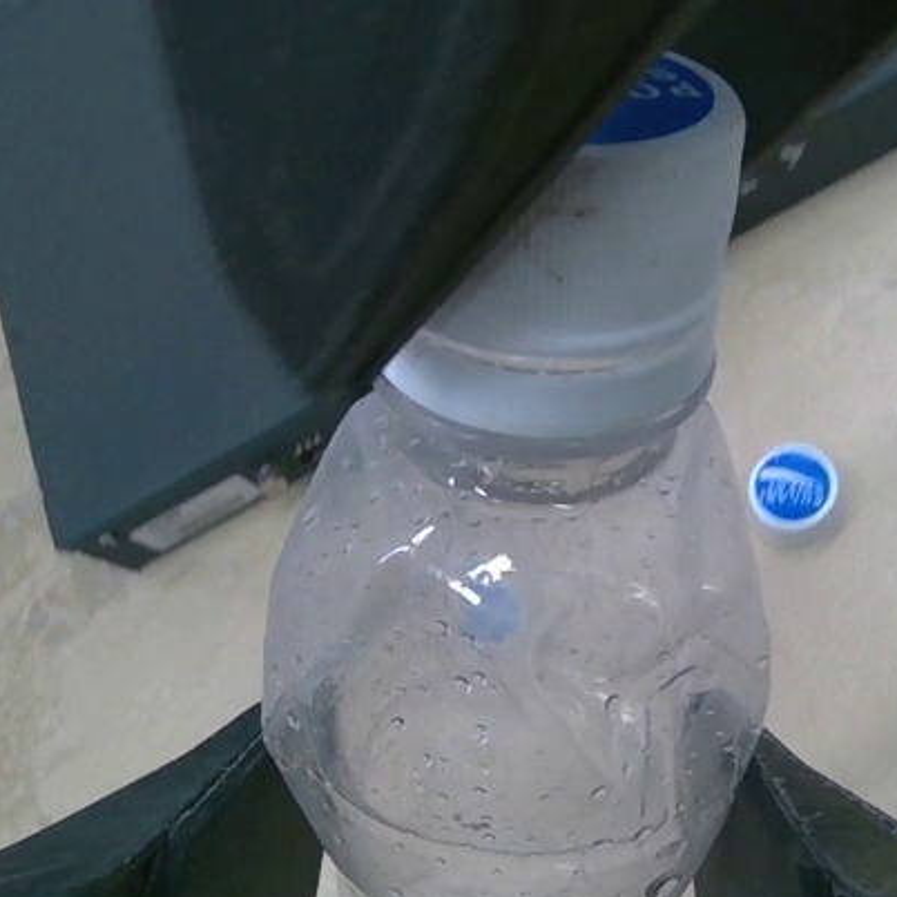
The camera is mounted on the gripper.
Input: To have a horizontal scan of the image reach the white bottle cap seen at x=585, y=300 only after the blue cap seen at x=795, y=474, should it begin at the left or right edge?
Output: Right.
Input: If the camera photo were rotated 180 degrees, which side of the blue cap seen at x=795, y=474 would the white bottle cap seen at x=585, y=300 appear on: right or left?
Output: Right.
